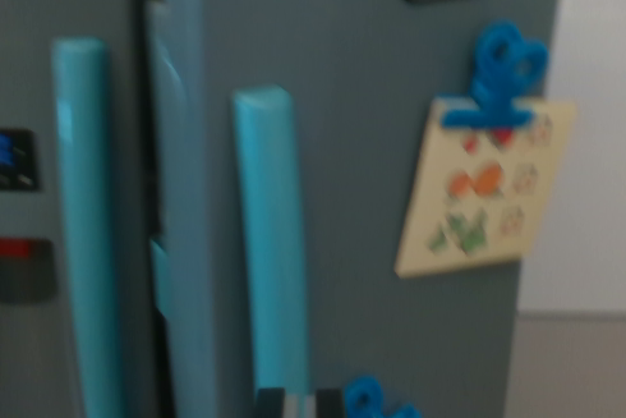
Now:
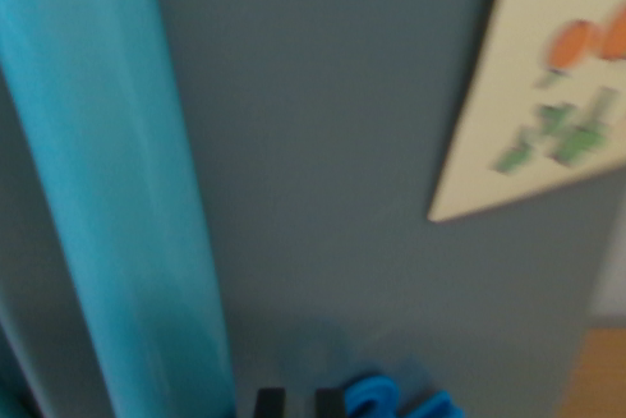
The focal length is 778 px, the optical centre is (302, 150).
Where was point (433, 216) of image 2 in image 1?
[399, 272]
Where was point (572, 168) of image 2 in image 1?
[470, 256]
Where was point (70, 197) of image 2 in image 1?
[255, 204]
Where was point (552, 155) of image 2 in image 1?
[458, 245]
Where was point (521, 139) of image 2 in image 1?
[440, 231]
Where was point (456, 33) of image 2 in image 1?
[404, 171]
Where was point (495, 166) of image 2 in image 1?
[427, 245]
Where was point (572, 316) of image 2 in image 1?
[490, 376]
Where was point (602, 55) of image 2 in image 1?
[475, 193]
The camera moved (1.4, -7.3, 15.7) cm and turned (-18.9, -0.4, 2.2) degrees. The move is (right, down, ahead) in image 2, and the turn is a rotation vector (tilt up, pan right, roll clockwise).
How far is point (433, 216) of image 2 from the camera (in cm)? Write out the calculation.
Same point in image 1: (399, 272)
Lens distortion: small
Corrected for the turn = (399, 272) rotated by (18.9, 0.4, -2.2) degrees = (405, 9)
Shift in y = 9 - 216 = -207 px
Pixels from centre = 9 - 150 = -141 px
Depth = (focal length * move down - pixels from centre * move ahead) / shift = (778 * (-7.3) - (-141) * 15.7) / (-207) = (-5679.4 - (-2213.7)) / (-207) = -3465.7 / (-207) = 16.7 cm
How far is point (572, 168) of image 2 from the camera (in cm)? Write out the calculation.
Same point in image 1: (470, 256)
Lens distortion: small
Corrected for the turn = (470, 256) rotated by (18.9, 0.4, -2.2) degrees = (477, -10)
Shift in y = -10 - 168 = -178 px
Pixels from centre = -10 - 150 = -160 px
Depth = (focal length * move down - pixels from centre * move ahead) / shift = (778 * (-7.3) - (-160) * 15.7) / (-178) = (-5679.4 - (-2512)) / (-178) = -3167.4 / (-178) = 17.8 cm
